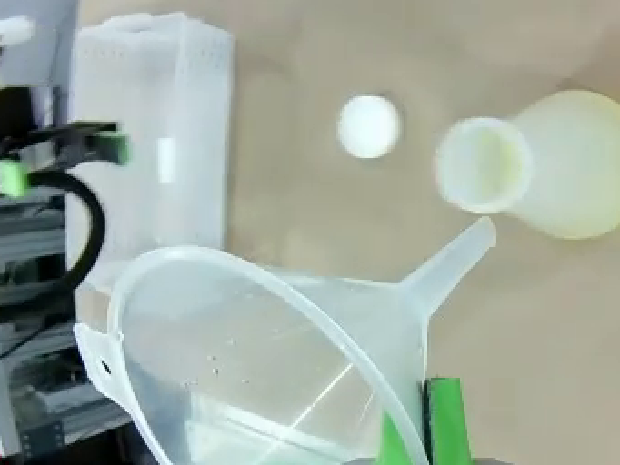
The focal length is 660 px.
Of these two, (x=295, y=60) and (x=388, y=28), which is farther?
(x=295, y=60)

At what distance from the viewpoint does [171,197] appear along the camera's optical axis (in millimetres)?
640

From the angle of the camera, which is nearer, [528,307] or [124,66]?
[528,307]

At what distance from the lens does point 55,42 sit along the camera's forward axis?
8.273ft

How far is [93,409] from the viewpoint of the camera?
1.949 m

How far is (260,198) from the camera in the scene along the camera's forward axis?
64.4cm

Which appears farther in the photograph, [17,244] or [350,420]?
[17,244]

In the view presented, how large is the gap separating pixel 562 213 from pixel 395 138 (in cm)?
20.6

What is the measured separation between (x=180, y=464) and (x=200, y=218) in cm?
50.3

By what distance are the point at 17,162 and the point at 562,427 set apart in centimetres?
45.9

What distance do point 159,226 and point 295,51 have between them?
28.1 centimetres

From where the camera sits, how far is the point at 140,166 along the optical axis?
0.768m

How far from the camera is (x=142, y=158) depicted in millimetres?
764

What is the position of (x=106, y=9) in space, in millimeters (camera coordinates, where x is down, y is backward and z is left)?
(-285, -799, 270)

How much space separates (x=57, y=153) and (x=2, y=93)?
7.3 centimetres

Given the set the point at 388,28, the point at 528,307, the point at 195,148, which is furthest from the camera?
the point at 195,148

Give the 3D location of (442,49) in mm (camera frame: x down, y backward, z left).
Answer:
(-145, -500, -102)

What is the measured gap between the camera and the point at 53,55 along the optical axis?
8.317ft

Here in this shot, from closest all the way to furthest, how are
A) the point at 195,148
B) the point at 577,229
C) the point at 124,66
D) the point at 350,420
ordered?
the point at 350,420
the point at 577,229
the point at 195,148
the point at 124,66

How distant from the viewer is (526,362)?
18.92 inches

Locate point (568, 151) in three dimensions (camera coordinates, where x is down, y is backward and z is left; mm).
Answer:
(-44, -332, -137)

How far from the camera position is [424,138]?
1.703 feet
